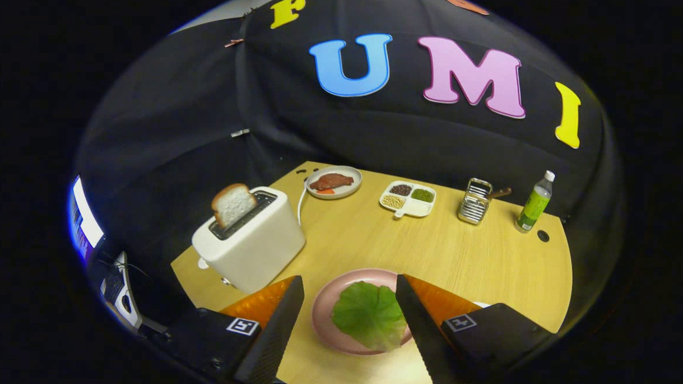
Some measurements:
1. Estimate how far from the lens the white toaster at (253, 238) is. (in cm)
~30.4cm
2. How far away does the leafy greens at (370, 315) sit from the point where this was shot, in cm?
~25.4cm
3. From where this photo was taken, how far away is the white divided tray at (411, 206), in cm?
~51.5cm
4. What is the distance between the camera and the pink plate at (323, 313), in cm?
~27.7cm
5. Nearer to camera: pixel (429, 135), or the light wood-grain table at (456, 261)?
the light wood-grain table at (456, 261)
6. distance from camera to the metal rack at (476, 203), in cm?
~43.0cm
